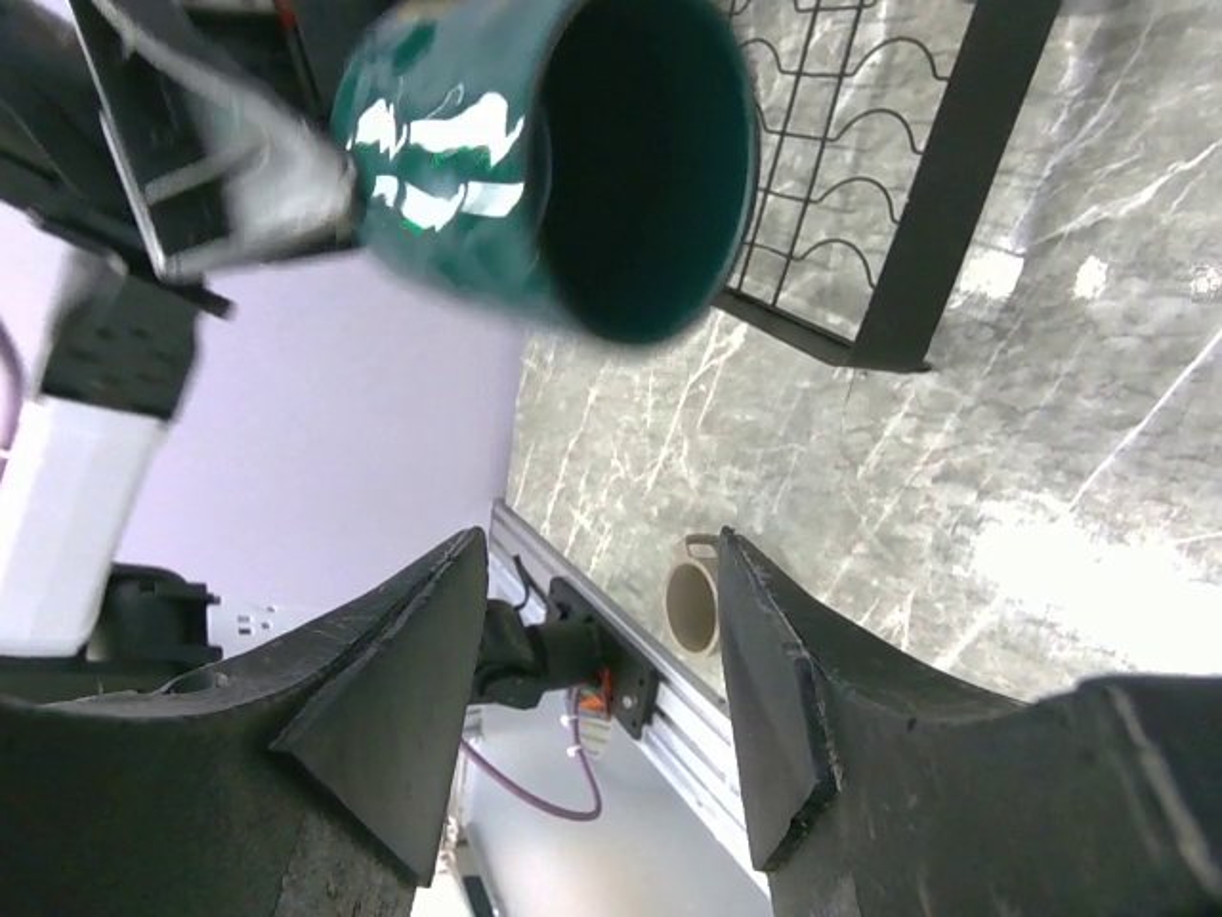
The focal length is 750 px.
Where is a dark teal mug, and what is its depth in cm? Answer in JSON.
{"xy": [485, 153], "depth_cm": 15.4}
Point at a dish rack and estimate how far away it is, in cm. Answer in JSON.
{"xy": [930, 228], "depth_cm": 34.0}
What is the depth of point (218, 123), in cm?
20.9
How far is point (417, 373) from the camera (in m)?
0.85
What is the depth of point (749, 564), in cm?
12.0
